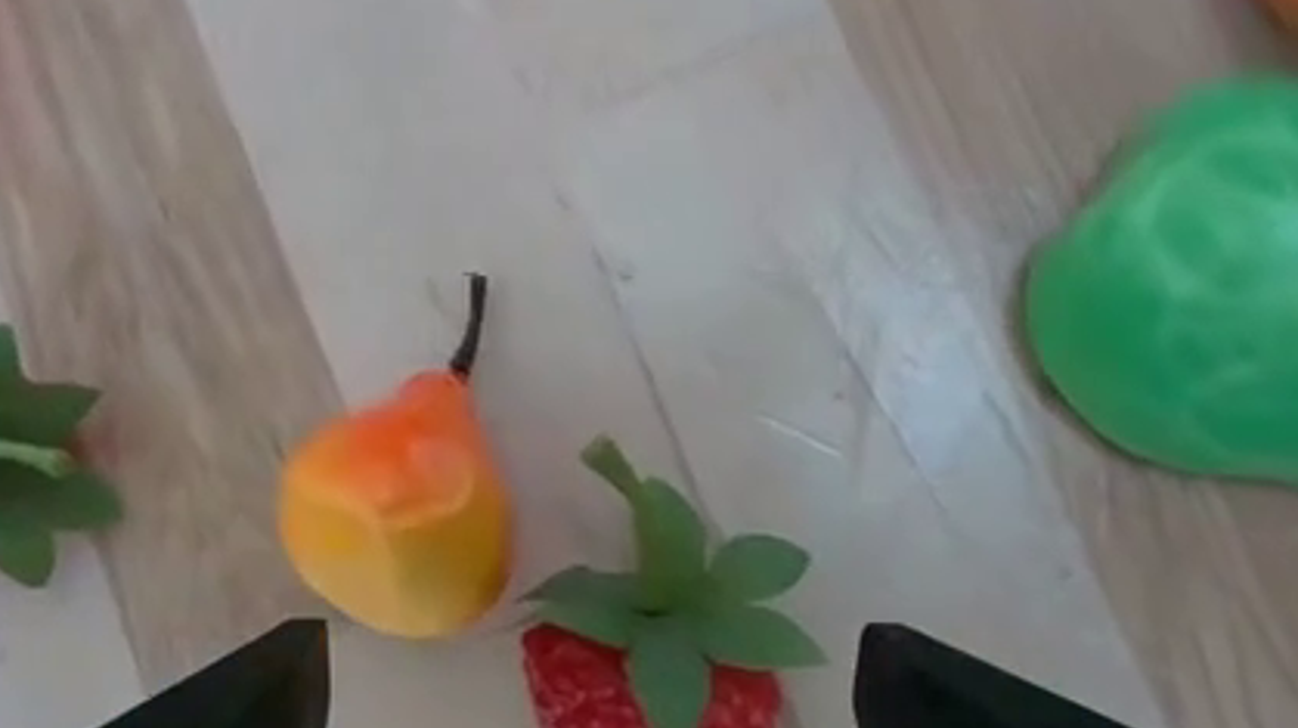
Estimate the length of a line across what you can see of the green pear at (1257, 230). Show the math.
Actual span ≈ 4.8 cm
Edge pixels: (1257, 78), (1257, 478)
Apparent span = 478 - 78 = 400 px
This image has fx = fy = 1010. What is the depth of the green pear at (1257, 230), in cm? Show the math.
Distance from the camera = focal length · actual span / apparent span = 1010 · 4.8 / 400 = 12.1 cm
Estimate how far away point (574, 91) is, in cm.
14.7
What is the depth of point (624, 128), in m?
0.15
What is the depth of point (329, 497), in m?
0.13
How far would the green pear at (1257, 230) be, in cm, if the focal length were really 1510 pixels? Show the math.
Distance from the camera = focal length · actual span / apparent span = 1510 · 4.8 / 400 = 18.1 cm
